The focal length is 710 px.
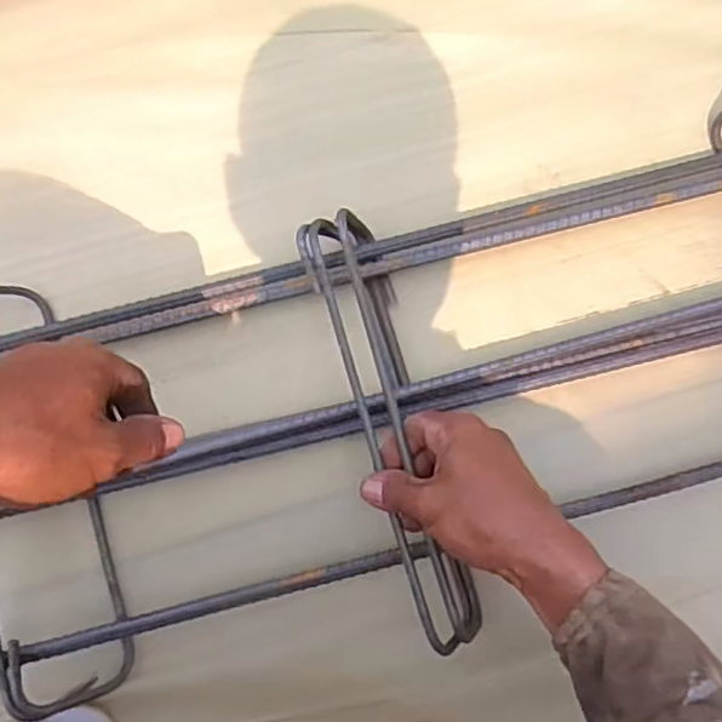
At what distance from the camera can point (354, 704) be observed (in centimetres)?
53.3

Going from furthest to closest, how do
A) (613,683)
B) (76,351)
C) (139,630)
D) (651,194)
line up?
(651,194)
(139,630)
(613,683)
(76,351)

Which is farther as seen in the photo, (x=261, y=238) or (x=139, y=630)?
(x=261, y=238)

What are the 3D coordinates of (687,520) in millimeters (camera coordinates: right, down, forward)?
(234, 114, 509)

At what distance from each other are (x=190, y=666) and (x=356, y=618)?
0.13m

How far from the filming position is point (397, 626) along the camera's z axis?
1.775 feet

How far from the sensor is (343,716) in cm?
53.2

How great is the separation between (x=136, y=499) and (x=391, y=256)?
264 mm

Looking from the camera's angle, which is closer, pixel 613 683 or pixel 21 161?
pixel 613 683

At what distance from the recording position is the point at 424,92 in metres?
0.58

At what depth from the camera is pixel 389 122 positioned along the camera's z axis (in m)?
0.57

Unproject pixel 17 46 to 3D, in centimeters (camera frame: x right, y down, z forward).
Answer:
(-27.3, -25.0, 56.5)

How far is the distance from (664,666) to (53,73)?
581mm

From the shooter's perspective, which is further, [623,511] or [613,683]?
[623,511]

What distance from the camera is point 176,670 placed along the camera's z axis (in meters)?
0.52

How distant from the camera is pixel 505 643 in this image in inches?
20.64

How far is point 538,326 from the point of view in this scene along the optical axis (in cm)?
54.4

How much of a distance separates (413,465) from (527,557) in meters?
0.11

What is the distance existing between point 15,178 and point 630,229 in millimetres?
485

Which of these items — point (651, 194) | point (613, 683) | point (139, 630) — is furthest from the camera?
point (651, 194)

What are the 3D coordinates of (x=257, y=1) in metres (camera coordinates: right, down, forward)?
(-0.086, -0.299, 0.593)

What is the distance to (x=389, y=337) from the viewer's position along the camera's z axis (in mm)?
538

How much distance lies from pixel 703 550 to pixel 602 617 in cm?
21.2
